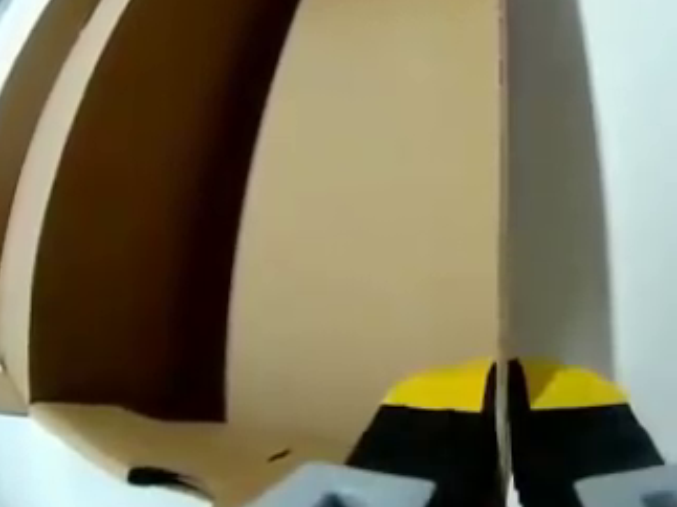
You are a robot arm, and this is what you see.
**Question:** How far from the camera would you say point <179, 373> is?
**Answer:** approximately 199 mm

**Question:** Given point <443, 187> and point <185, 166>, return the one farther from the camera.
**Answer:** point <185, 166>

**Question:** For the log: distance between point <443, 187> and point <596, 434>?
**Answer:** approximately 124 mm

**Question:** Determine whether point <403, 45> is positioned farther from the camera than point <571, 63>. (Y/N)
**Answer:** Y

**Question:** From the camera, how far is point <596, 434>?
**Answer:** approximately 66 mm

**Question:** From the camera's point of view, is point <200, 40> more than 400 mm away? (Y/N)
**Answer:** N

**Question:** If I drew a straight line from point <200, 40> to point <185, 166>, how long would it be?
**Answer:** approximately 61 mm

